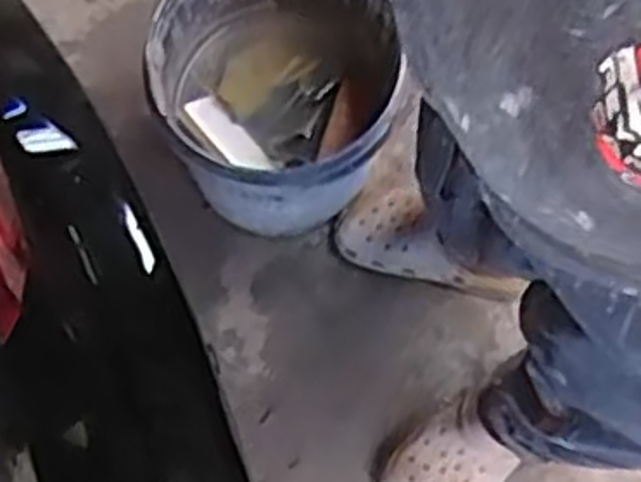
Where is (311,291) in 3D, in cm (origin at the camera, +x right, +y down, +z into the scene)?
(-1.2, 6.7, 142.6)

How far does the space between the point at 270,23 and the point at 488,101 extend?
102.0cm

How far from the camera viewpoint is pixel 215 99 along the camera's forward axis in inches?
53.38

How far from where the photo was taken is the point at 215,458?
0.750m

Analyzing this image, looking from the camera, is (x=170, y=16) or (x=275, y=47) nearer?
(x=170, y=16)

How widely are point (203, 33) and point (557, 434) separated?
676 millimetres

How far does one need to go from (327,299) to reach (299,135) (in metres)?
0.241

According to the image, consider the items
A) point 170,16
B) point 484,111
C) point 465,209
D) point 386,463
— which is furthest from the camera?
point 386,463

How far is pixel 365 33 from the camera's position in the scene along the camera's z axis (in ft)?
4.206

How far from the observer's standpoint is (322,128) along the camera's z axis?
1312mm

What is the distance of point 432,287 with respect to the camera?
143.3cm

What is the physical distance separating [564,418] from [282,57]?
2.150 feet

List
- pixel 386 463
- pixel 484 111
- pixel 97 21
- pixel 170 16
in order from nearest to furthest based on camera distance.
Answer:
pixel 484 111 → pixel 170 16 → pixel 386 463 → pixel 97 21

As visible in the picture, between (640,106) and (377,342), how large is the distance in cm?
114.7

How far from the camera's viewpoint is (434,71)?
1.510 feet

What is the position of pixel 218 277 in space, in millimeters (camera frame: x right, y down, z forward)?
(-137, 49, 1418)

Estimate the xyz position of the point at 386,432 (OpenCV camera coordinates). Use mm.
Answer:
(84, 247, 1381)

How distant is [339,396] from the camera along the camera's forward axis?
1.392m

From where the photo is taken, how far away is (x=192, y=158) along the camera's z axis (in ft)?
3.813

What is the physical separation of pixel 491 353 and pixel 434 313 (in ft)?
0.297

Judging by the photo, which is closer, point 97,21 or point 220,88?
point 220,88

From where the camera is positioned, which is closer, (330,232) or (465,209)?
(465,209)

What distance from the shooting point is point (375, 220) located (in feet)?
4.603
